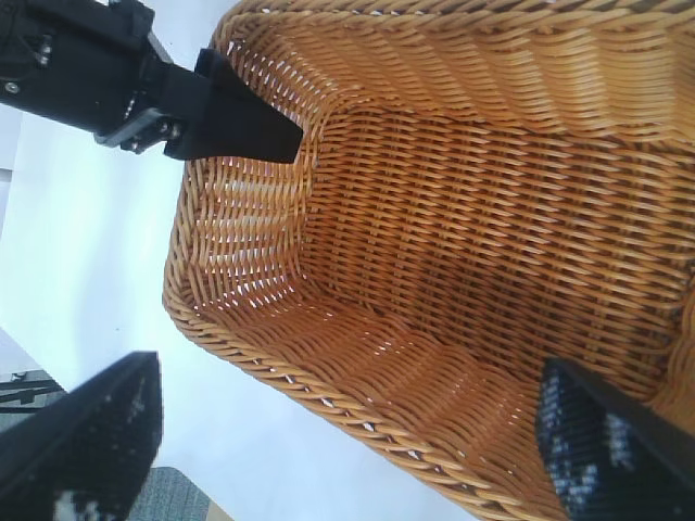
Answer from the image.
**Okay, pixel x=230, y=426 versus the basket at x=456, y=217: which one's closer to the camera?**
the basket at x=456, y=217

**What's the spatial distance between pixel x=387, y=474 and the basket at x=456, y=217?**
0.158 m

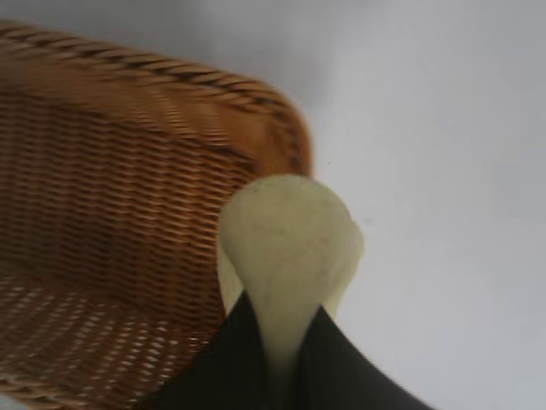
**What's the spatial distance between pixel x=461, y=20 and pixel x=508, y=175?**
0.109 m

